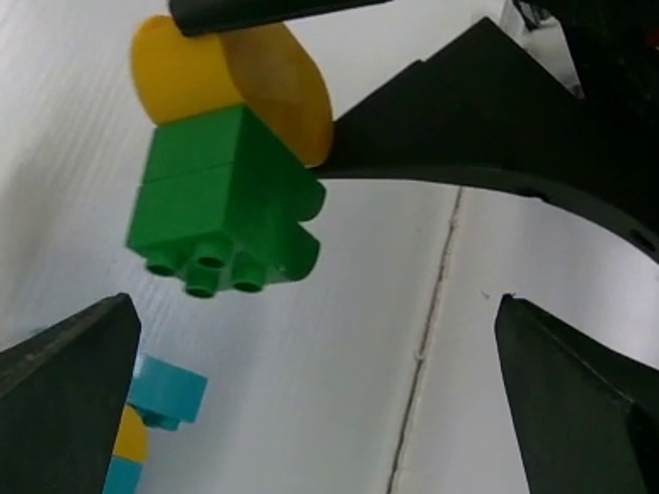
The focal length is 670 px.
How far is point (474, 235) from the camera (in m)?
0.452
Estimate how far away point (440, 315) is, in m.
0.417
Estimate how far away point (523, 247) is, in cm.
49.0
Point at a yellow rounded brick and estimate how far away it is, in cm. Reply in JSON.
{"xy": [188, 77], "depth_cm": 17.6}
